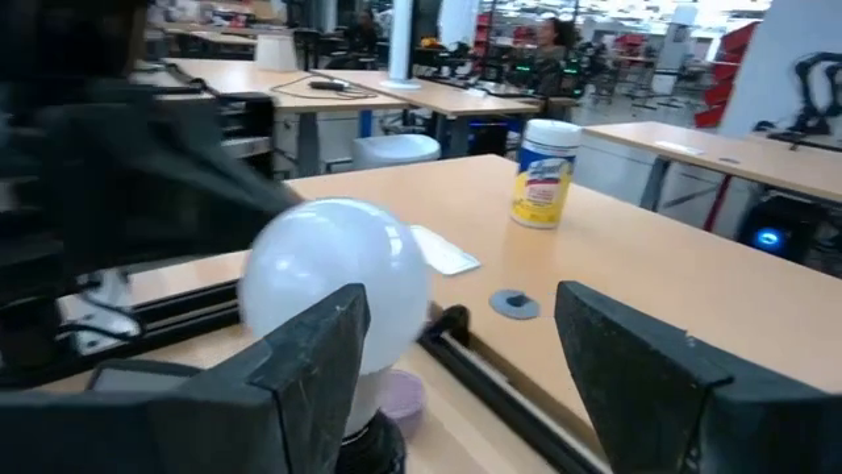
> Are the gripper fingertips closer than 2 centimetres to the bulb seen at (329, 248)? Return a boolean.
False
